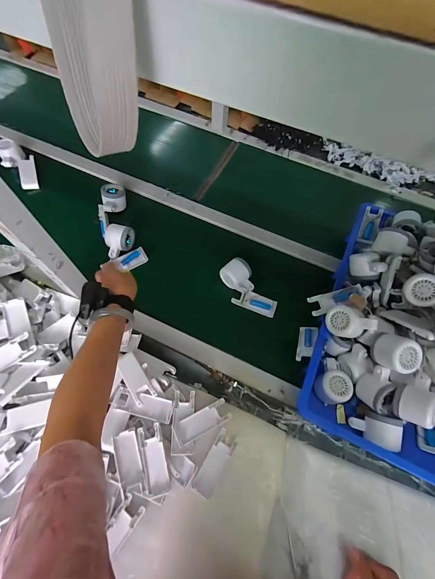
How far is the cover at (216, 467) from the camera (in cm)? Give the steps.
Endpoints: (228, 434), (199, 493)
True span ≈ 11.6 cm
Apparent span = √((228 − 199)² + (493 − 434)²) = 66 px
Focal length ≈ 270 px
Depth = focal length × true span ÷ apparent span = 270 × 11.6 ÷ 66 = 47.5 cm
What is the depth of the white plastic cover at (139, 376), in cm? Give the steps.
Endpoints: (118, 360), (142, 404)
True span ≈ 9.2 cm
Apparent span = √((142 − 118)² + (404 − 360)²) = 50 px
Depth = focal length × true span ÷ apparent span = 270 × 9.2 ÷ 50 = 49.7 cm
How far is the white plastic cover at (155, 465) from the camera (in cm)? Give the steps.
Endpoints: (153, 423), (165, 495)
True span ≈ 12.4 cm
Apparent span = √((165 − 153)² + (495 − 423)²) = 73 px
Depth = focal length × true span ÷ apparent span = 270 × 12.4 ÷ 73 = 45.9 cm
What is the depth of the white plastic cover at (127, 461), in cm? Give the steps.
Endpoints: (126, 430), (138, 492)
True span ≈ 10.5 cm
Apparent span = √((138 − 126)² + (492 − 430)²) = 63 px
Depth = focal length × true span ÷ apparent span = 270 × 10.5 ÷ 63 = 45.0 cm
